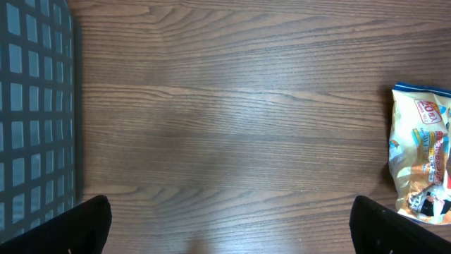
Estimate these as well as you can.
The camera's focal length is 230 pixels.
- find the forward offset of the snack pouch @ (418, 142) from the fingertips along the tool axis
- approximately 23 centimetres
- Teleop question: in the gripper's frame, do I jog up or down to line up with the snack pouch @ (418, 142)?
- down
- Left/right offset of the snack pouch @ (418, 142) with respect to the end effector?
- 30 centimetres right
